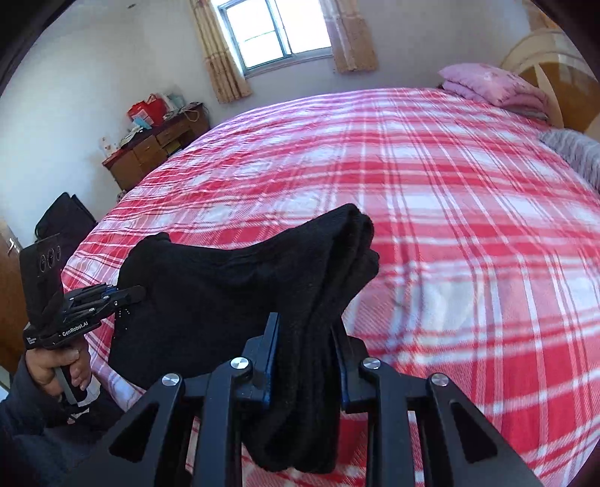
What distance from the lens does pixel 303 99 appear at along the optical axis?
1.11m

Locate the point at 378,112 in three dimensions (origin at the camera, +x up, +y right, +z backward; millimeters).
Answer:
(462, 242, -596)

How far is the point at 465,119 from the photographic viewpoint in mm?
460

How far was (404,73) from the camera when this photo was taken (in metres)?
1.40

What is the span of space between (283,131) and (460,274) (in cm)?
66.4

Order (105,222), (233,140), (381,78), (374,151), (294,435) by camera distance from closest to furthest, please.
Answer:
(294,435) → (374,151) → (105,222) → (233,140) → (381,78)

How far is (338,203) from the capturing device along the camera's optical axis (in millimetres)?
302

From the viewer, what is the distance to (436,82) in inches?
52.78

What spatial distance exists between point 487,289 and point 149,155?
2311 mm

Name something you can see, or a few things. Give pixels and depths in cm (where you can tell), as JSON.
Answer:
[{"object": "pants", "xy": [224, 284]}, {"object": "wooden dresser", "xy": [157, 149], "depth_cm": 165.6}, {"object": "sheet", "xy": [450, 224], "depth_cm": 21.9}, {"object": "black bag", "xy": [63, 221]}]

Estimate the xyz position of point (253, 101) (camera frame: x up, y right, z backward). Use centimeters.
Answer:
(167.2, -51.9, -200.5)

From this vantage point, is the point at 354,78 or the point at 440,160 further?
the point at 354,78

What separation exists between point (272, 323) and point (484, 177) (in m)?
0.39

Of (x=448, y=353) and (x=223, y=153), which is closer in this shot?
(x=448, y=353)

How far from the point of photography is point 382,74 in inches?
58.39

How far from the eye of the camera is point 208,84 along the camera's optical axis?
74.33 inches

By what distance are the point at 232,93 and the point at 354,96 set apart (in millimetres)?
1632

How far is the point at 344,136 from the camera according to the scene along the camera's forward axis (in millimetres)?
479
